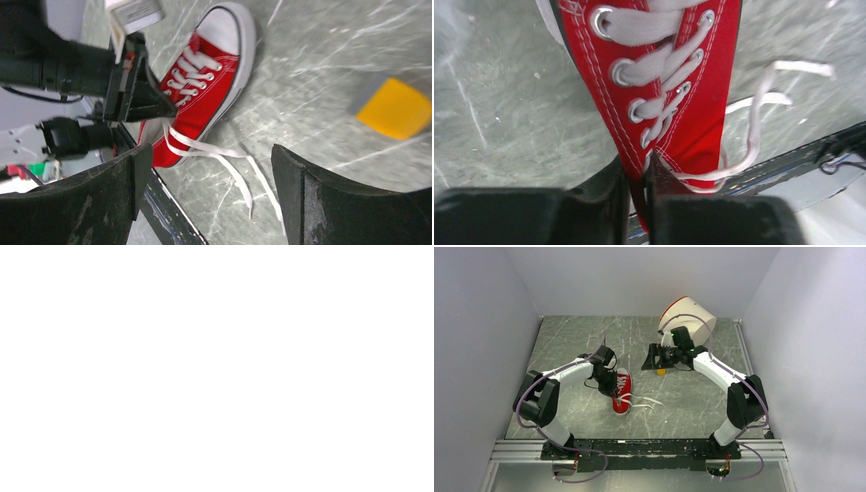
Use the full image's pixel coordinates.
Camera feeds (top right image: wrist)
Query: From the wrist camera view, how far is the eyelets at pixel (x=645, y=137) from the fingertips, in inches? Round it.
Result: 2 inches.
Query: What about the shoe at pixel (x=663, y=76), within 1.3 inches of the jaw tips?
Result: No.
